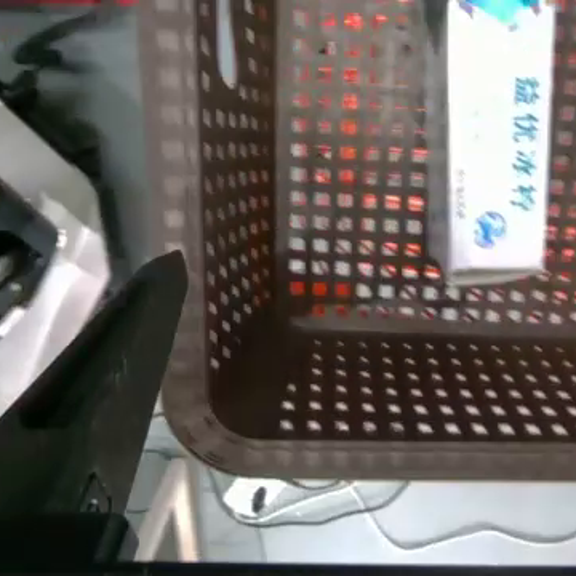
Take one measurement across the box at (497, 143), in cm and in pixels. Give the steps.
Actual size ≈ 3.7 cm
Edge pixels: (447, 143), (549, 143)
Size in the image = 549 − 447 = 102 px
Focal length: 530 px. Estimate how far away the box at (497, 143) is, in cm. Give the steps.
Depth = focal length × actual size / size in the image = 530 × 3.7 / 102 = 19.2 cm
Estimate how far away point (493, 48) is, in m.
0.179
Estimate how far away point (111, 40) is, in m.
0.940
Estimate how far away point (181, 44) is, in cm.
15.9
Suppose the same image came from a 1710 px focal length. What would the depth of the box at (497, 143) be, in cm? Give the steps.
Depth = focal length × actual size / size in the image = 1710 × 3.7 / 102 = 62.0 cm
